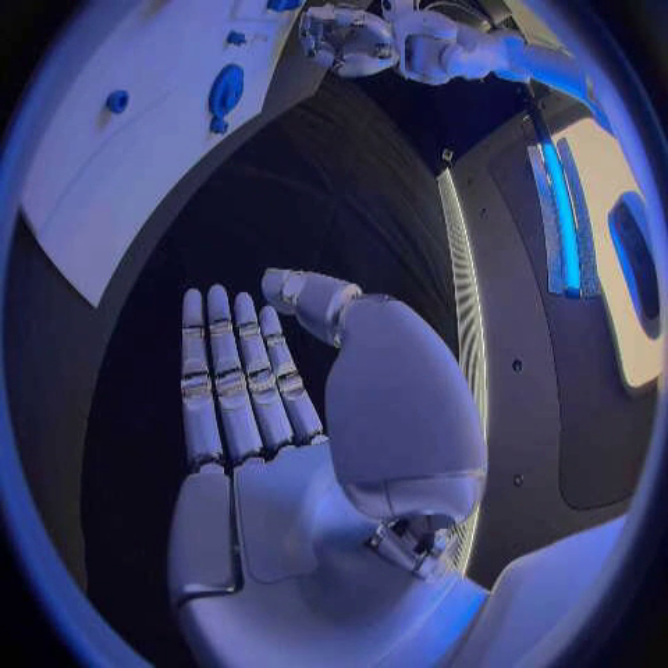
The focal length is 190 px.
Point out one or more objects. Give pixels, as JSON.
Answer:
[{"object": "round blue knob", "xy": [224, 92]}]

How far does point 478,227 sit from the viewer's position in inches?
61.02

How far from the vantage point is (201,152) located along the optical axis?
17.7cm
